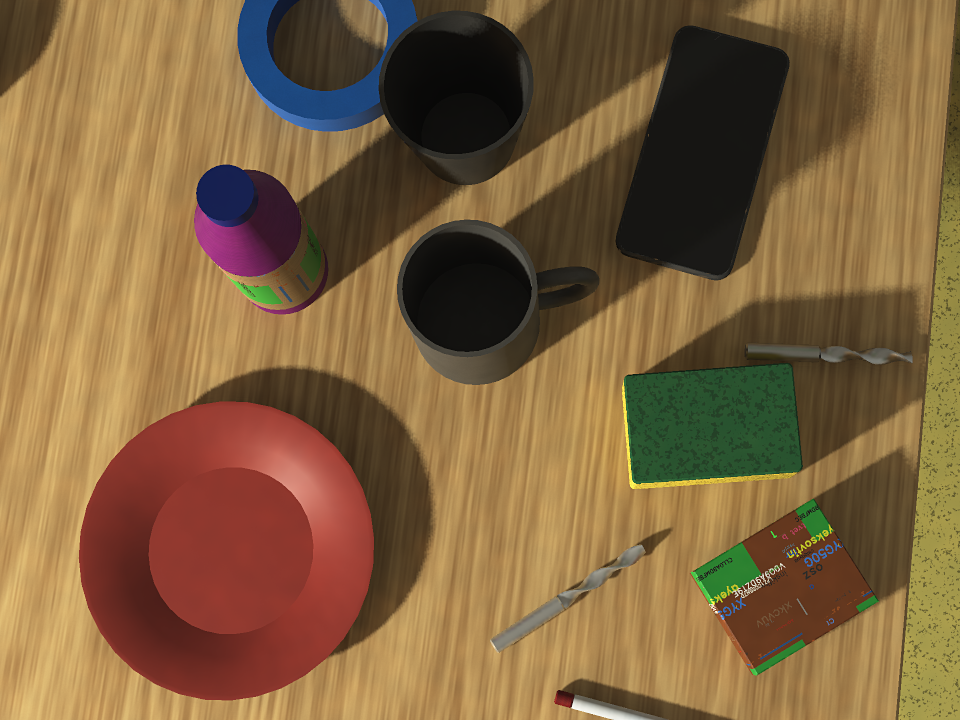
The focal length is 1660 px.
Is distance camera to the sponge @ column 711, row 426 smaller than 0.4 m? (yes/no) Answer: No.
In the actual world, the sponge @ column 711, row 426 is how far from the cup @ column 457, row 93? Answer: 0.266 m.
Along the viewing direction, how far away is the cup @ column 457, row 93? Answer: 1.040 m.
